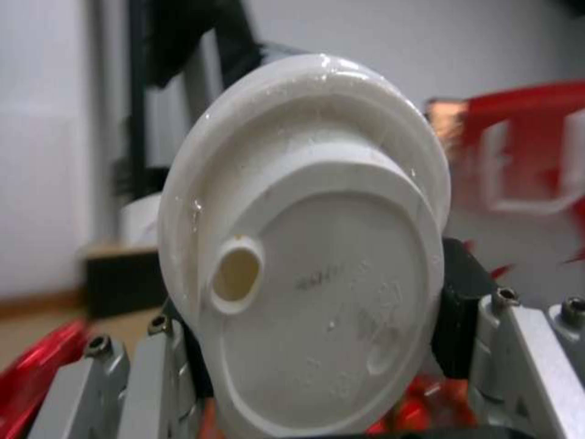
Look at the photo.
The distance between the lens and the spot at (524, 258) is 46 cm.
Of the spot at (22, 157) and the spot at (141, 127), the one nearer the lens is the spot at (22, 157).
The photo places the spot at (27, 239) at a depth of 46 cm.
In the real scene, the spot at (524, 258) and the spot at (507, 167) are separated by 11 cm, point to point.
